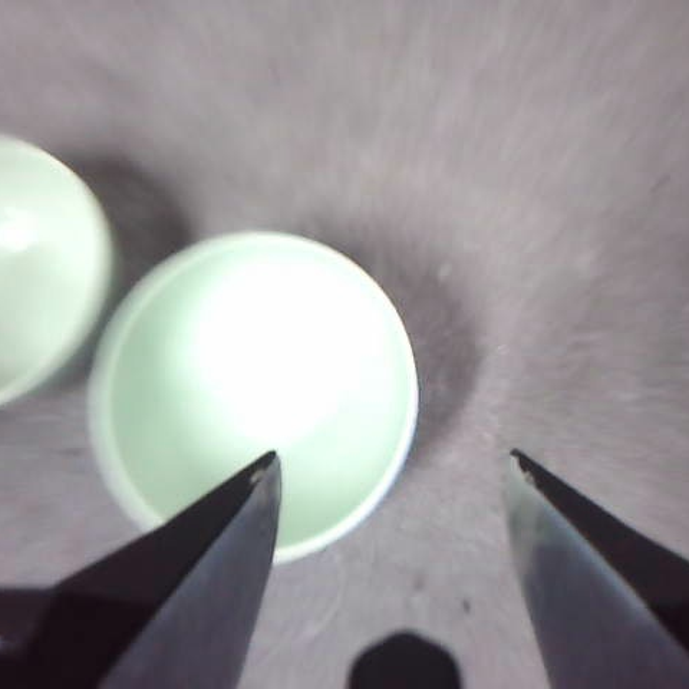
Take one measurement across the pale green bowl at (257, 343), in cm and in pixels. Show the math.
Physical span ~ 14.0 cm
Edge pixels: (99, 351), (414, 430)
Span in the image = sqrt((414 - 99)**2 + (430 - 351)**2) = 325 px
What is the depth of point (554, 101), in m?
0.36
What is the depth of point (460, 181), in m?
0.35
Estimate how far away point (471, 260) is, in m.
0.34
